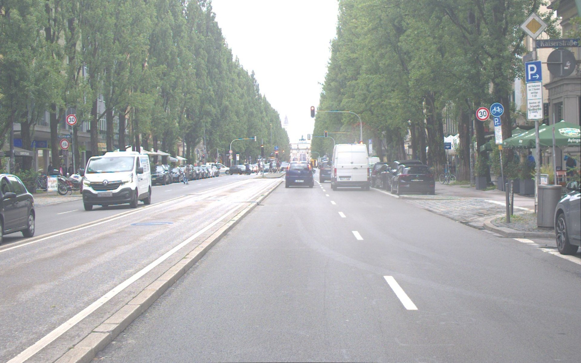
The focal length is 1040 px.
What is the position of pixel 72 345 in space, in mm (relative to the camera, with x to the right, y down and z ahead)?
(-1688, 1301, 8086)

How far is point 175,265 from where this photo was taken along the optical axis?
14253mm

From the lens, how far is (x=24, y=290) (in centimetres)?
1165

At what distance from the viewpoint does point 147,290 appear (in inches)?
455

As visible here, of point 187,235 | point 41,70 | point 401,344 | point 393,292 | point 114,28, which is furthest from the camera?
point 114,28

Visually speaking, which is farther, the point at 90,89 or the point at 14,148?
the point at 90,89

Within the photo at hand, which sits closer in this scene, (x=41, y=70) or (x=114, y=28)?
(x=41, y=70)

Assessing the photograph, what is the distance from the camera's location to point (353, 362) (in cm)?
793

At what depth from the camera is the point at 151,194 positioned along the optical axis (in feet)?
125

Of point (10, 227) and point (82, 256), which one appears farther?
point (10, 227)

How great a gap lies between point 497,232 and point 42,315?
13.8 m

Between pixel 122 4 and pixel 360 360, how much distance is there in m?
71.8

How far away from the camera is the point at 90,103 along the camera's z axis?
69.9 m

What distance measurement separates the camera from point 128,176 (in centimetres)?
3658

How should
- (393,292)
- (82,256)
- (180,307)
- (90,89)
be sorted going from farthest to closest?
1. (90,89)
2. (82,256)
3. (393,292)
4. (180,307)

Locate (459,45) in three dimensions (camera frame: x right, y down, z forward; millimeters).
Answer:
(8317, -6397, 50439)

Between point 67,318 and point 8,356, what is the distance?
6.01ft

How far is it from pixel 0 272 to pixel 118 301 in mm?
3664

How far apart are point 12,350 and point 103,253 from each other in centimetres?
841

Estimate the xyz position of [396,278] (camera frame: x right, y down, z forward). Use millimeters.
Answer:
(1414, 1304, 13547)

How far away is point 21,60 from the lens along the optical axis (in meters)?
54.9

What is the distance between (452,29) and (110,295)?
154ft

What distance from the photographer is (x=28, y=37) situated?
179 feet
